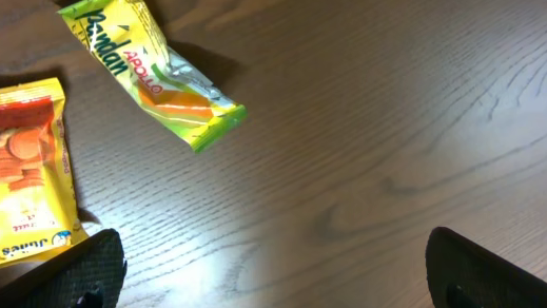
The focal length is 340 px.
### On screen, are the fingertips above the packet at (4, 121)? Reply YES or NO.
NO.

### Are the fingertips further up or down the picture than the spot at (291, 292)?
The fingertips are further up in the picture.

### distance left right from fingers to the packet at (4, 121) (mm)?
About 157 millimeters to the left.

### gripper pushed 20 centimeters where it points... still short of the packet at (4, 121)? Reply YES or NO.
NO

